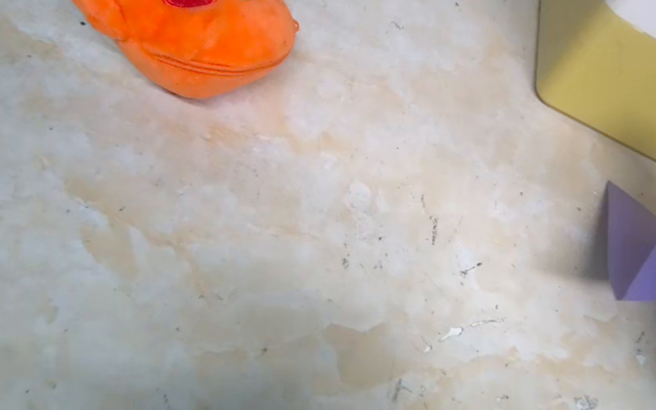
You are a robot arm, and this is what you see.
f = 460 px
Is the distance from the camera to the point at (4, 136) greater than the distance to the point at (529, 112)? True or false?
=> false
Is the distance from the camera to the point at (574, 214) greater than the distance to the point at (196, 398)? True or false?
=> true
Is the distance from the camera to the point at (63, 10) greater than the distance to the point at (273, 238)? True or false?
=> true
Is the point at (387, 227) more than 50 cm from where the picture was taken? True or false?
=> false
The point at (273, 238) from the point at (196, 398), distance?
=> about 7.3 cm
